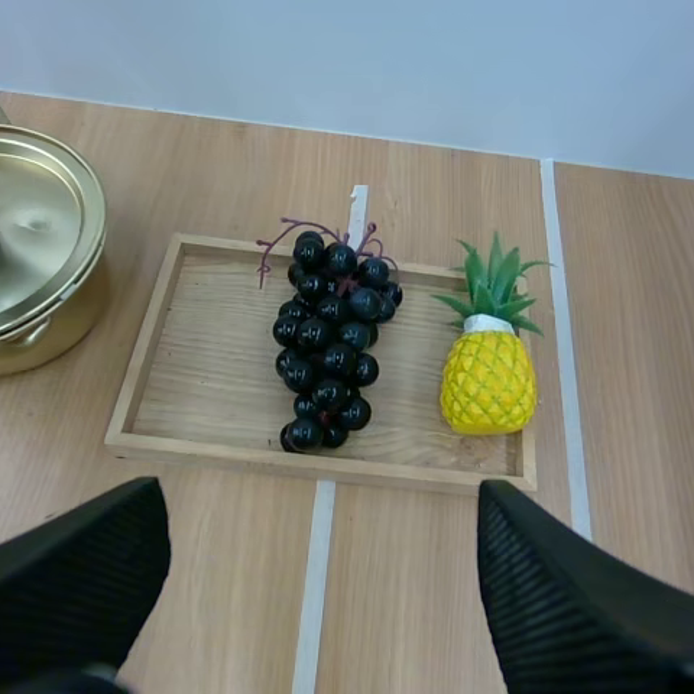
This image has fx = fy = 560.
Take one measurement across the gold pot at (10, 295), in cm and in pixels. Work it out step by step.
True size ≈ 16.3 cm
Opposite edges: (13, 126), (13, 372)
Size in pixels = 372 - 126 = 246 px
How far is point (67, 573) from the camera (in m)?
0.081
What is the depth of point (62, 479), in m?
0.339
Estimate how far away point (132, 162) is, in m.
0.459
